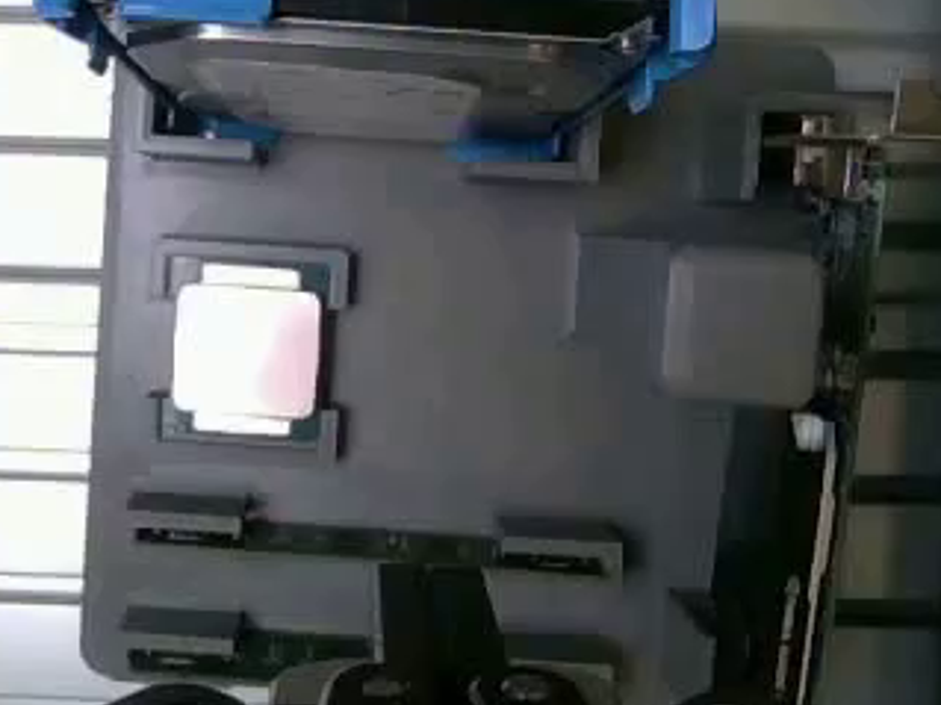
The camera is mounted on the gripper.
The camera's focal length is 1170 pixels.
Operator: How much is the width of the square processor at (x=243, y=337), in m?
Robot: The square processor at (x=243, y=337): about 0.042 m.
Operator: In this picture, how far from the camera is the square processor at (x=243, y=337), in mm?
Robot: 339 mm or so.
